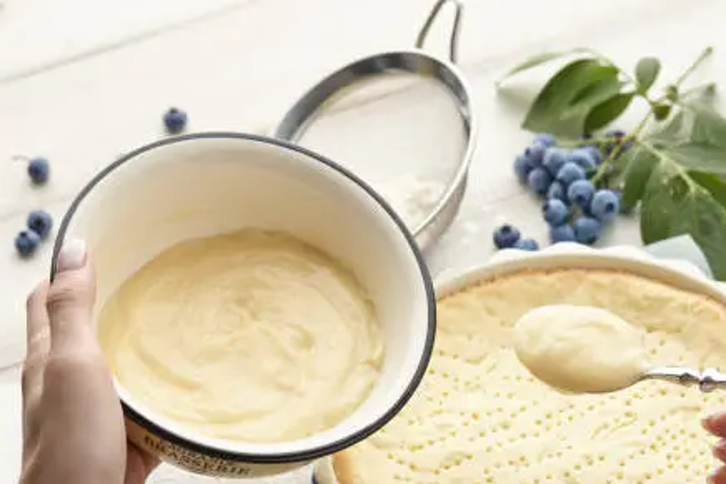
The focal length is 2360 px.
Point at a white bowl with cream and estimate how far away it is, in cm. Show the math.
Pixel: (277, 207)
Edge pixels: (124, 157), (407, 400)
Apparent span = sqrt((407 - 124)**2 + (400 - 157)**2) = 373 px
True span ~ 17.9 cm
Distance = focal length * true span / apparent span = 2360 * 17.9 / 373 = 113.3 cm
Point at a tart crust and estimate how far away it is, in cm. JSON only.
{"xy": [553, 451], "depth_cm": 123.7}
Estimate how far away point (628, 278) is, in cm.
130.1
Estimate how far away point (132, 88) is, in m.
1.515
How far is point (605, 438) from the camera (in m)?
1.242
